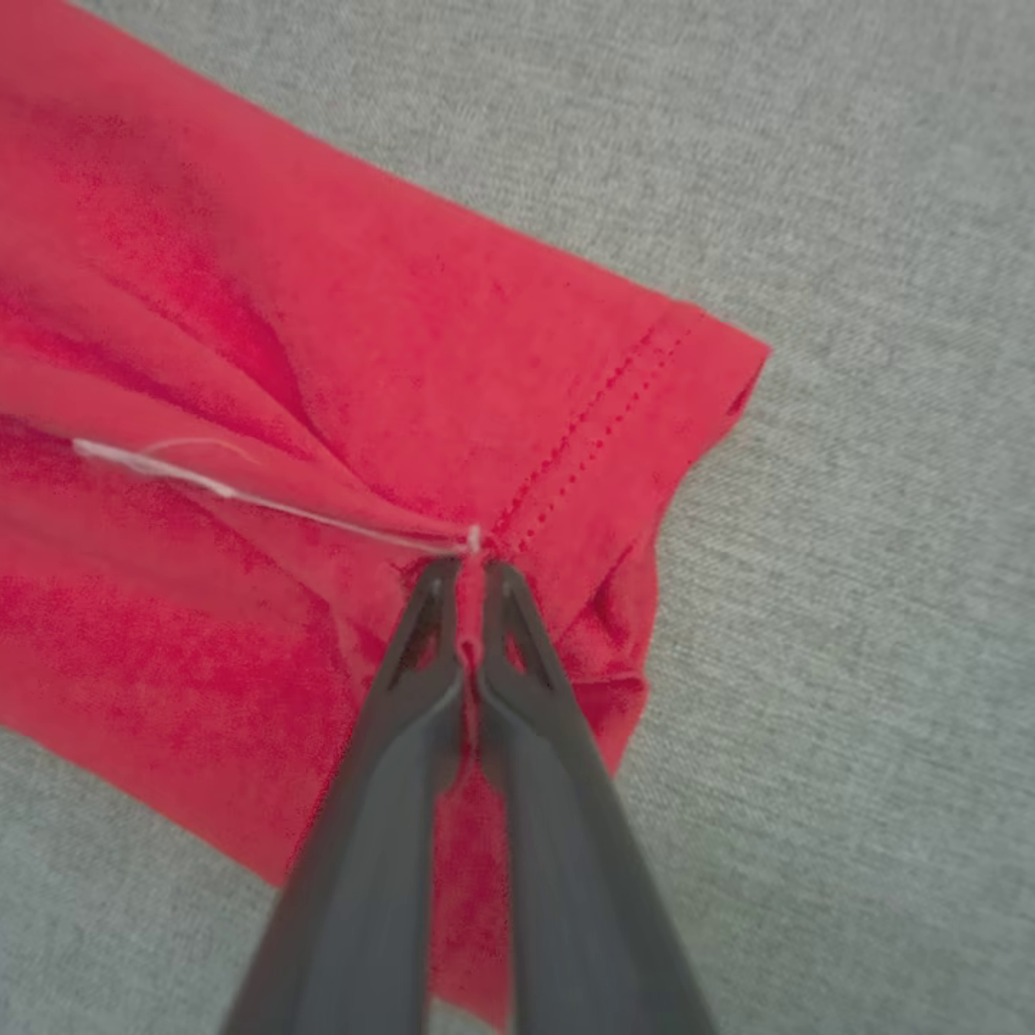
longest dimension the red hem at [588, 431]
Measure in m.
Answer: about 0.05 metres
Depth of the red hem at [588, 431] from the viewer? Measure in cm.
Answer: about 11 centimetres
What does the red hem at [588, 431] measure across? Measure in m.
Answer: about 0.02 metres
